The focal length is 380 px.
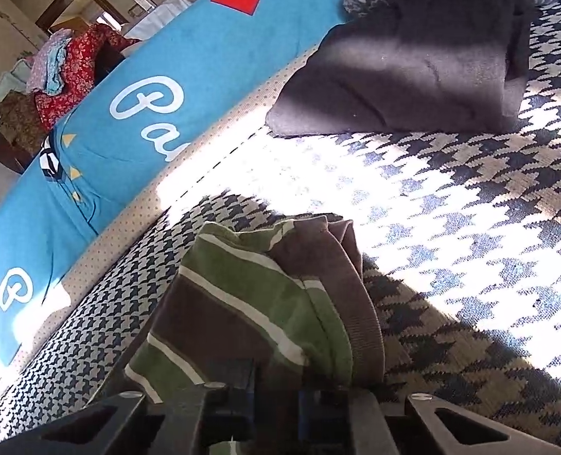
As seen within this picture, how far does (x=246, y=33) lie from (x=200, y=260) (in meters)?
0.315

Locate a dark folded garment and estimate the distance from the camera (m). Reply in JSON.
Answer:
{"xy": [407, 71], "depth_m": 0.256}

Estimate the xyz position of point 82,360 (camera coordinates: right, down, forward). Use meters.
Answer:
(-0.195, 0.126, 0.324)

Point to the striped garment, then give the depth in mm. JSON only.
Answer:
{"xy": [268, 302], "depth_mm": 170}

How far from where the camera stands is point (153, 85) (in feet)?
1.385

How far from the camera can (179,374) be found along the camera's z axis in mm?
207

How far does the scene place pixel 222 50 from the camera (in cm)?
41.9

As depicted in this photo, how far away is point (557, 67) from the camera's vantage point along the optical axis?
0.190m

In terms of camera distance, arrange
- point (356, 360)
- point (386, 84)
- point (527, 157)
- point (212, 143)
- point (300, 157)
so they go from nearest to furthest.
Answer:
point (356, 360) → point (527, 157) → point (386, 84) → point (300, 157) → point (212, 143)

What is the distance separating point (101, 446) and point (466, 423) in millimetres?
76

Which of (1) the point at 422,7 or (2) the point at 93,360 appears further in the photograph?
(2) the point at 93,360

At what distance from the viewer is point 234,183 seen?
35.1 cm

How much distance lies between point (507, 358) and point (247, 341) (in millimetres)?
114

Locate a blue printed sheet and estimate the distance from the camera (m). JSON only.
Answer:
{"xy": [145, 107], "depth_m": 0.426}

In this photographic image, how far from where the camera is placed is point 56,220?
1.439 ft

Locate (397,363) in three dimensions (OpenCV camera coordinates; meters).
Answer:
(0.048, 0.054, 0.143)

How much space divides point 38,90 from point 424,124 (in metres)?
1.422

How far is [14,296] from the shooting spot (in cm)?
44.3

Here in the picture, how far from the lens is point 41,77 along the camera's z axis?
1.114 metres

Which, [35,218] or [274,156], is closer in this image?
[274,156]
